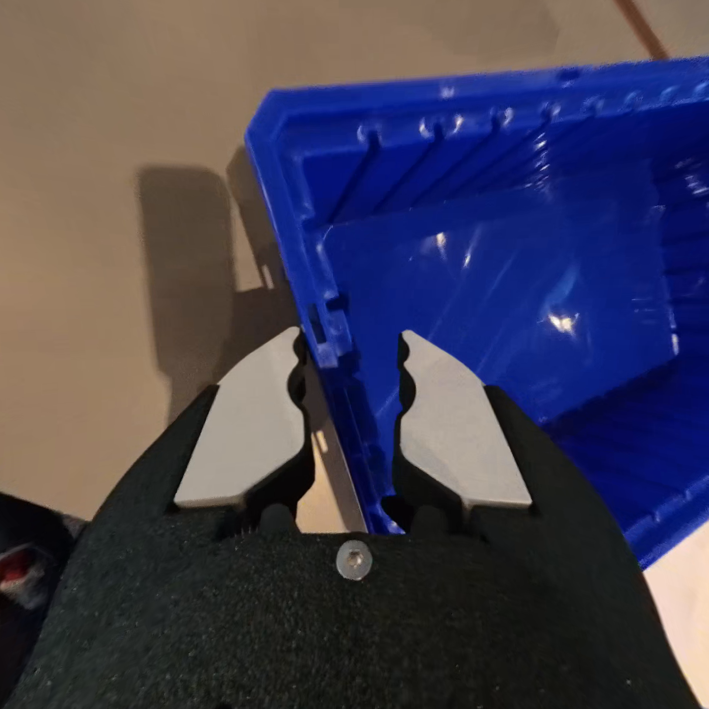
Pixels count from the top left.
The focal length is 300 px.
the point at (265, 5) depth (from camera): 18.8 centimeters
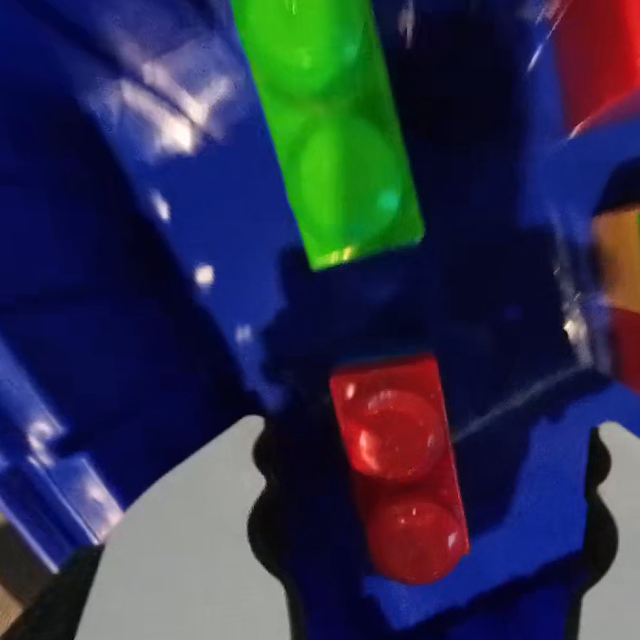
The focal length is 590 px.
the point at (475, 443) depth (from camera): 22.7 centimeters
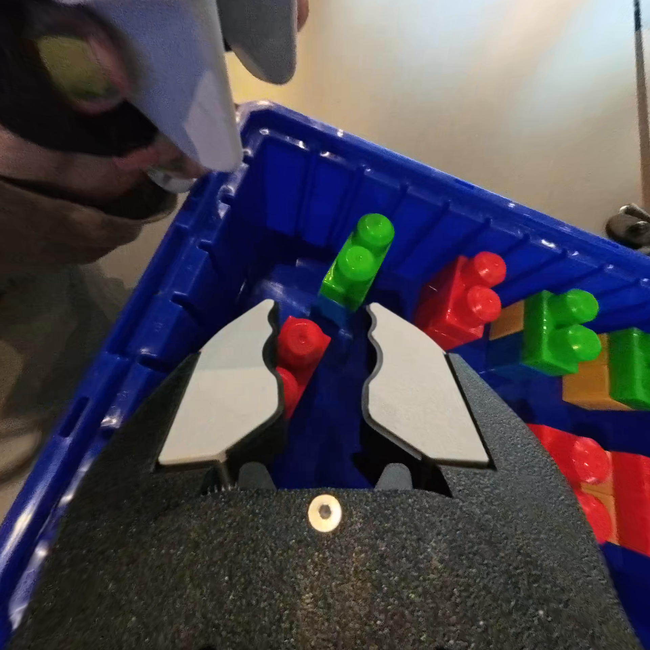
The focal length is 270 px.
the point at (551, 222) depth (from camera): 18.9 centimeters
